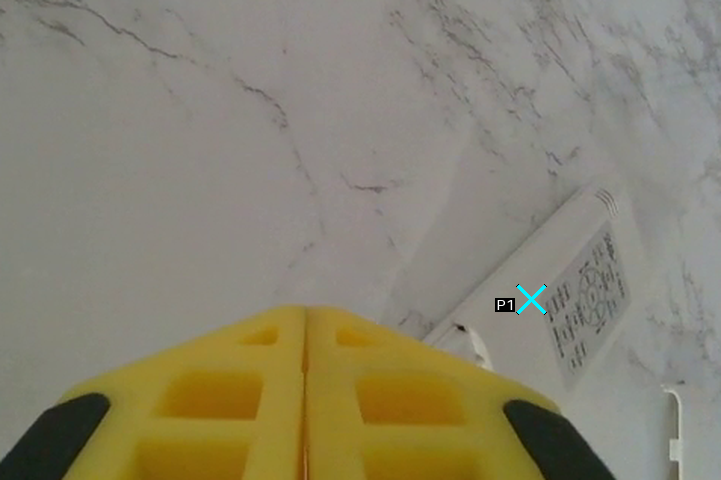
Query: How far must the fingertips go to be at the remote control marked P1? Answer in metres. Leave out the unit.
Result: 0.114
